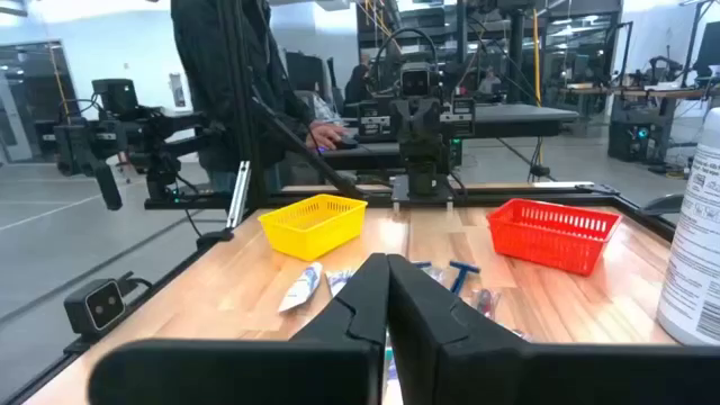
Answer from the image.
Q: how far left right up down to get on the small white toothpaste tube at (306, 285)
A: left: 7.4 cm; down: 19.3 cm
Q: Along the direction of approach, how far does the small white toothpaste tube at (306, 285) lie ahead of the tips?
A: around 28.8 cm
